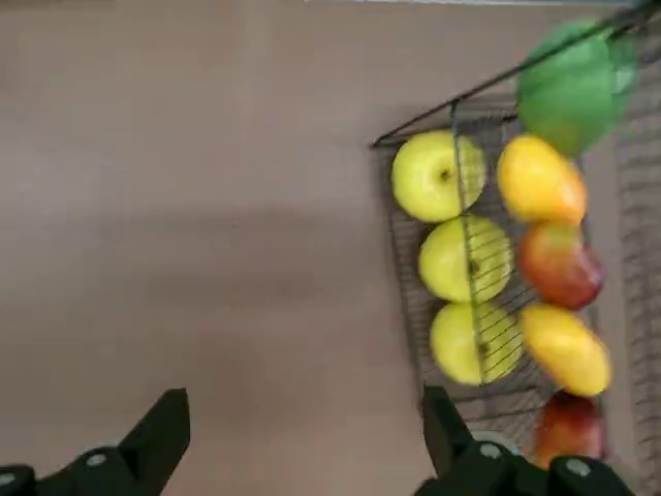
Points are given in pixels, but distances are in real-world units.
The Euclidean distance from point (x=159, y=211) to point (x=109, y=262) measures 0.107 m.
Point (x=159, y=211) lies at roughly 0.569 m from the camera.
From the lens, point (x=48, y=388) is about 0.602 m away.
